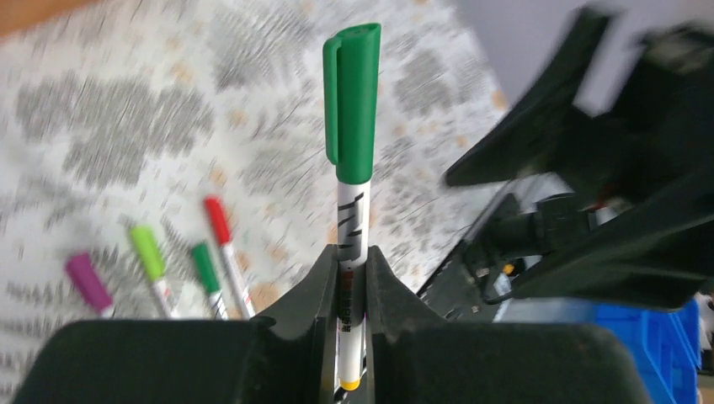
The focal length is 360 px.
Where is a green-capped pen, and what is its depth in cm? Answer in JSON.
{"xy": [199, 252], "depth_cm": 28.6}
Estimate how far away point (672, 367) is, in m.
0.84
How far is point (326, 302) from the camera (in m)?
0.09
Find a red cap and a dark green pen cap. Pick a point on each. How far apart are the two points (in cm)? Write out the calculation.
Red cap: pixel (214, 206), depth: about 29.9 cm
Dark green pen cap: pixel (350, 50), depth: about 8.4 cm
Gap across the image: about 12.3 cm
Depth gap = 29.9 - 8.4 = 21.5 cm
Total distance = sqrt(gap across the image^2 + depth gap^2) = sqrt(12.3^2 + 21.5^2) = 24.8 cm
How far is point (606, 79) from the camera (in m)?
0.64
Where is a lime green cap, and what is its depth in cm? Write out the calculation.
Position in the image: (142, 235)
Opposite edges: (137, 226), (160, 277)
Span in pixels = sqrt((160 - 137)^2 + (277 - 226)^2) = 56 px
Actual span: about 4.1 cm
Depth = focal length * actual span / span in pixels = 360 * 4.1 / 56 = 26.4 cm
